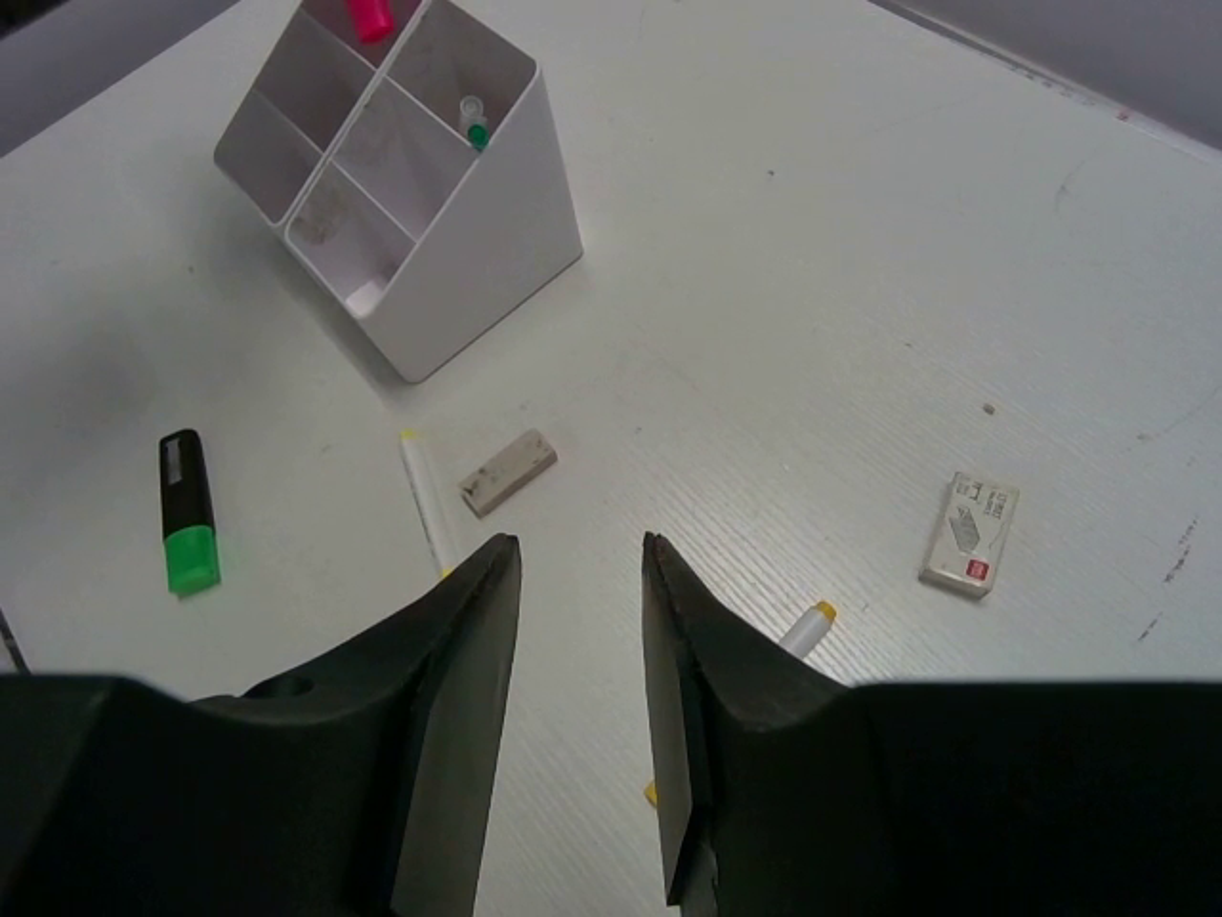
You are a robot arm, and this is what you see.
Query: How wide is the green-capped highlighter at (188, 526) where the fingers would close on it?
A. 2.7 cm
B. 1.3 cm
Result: A. 2.7 cm
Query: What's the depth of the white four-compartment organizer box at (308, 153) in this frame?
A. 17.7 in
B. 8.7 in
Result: A. 17.7 in
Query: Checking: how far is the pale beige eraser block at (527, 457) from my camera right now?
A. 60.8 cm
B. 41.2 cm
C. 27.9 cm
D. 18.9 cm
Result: B. 41.2 cm
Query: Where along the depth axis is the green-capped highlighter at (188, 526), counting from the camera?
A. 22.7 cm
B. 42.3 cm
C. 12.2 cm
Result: B. 42.3 cm
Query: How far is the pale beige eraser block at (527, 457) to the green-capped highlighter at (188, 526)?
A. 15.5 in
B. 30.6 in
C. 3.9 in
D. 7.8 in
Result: D. 7.8 in
